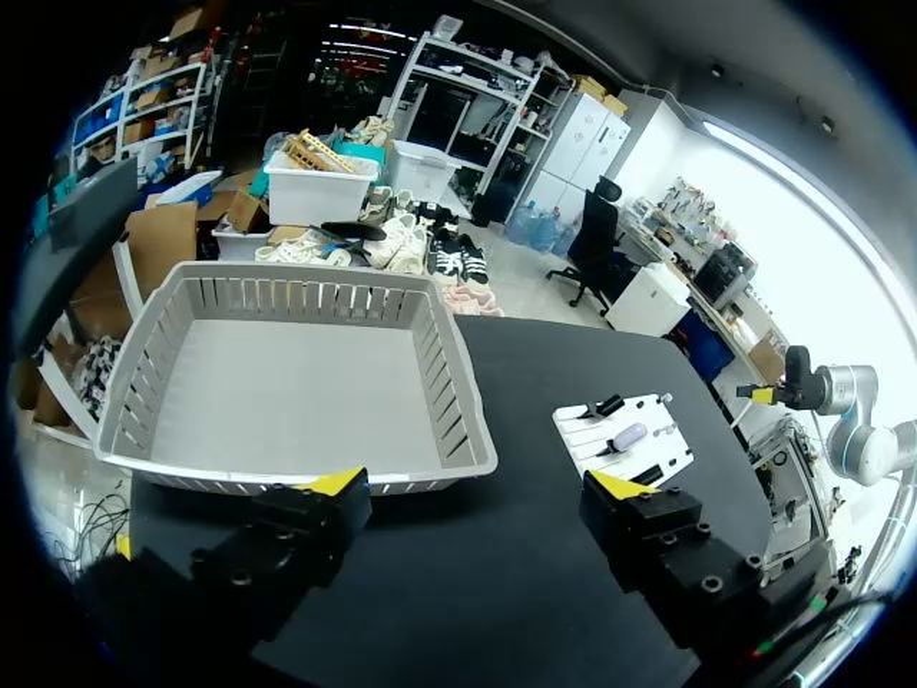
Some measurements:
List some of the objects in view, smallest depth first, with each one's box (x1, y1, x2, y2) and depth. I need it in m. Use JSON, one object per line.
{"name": "gray plastic basket", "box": [95, 262, 497, 494], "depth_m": 0.244}
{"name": "white plastic bin", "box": [265, 150, 380, 226], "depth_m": 0.778}
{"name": "white shoe", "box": [363, 214, 416, 269], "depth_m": 0.790}
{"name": "black sneaker", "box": [457, 234, 490, 291], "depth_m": 0.951}
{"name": "black sneaker", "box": [431, 229, 463, 285], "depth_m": 0.951}
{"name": "cardboard box", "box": [228, 191, 269, 234], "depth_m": 1.024}
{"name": "white plastic bin", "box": [212, 229, 274, 261], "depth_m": 1.072}
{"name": "white plastic bin", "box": [390, 140, 461, 202], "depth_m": 1.151}
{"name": "white cabinet", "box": [543, 95, 610, 182], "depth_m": 2.349}
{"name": "black office chair", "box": [546, 176, 622, 317], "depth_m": 2.408}

